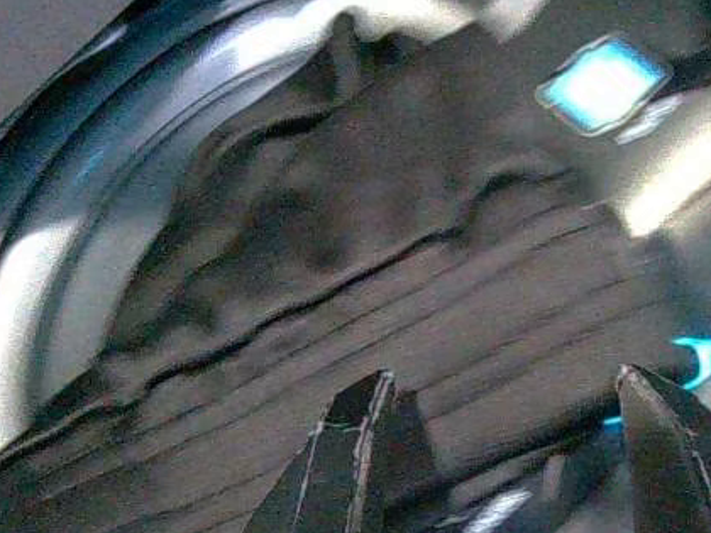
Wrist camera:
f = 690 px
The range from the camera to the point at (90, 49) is 38.1 centimetres.
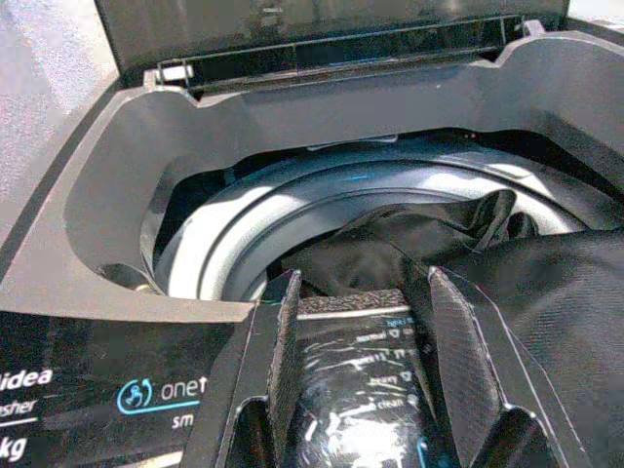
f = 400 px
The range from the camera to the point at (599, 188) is 36.6 centimetres.
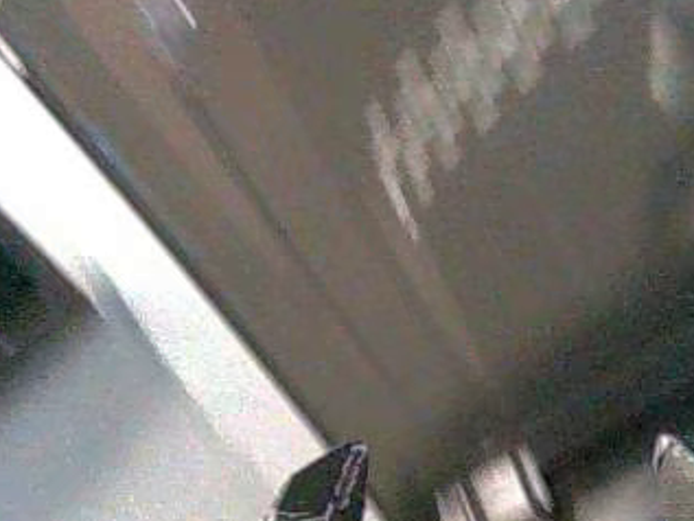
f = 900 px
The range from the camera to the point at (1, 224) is 53.1 centimetres.
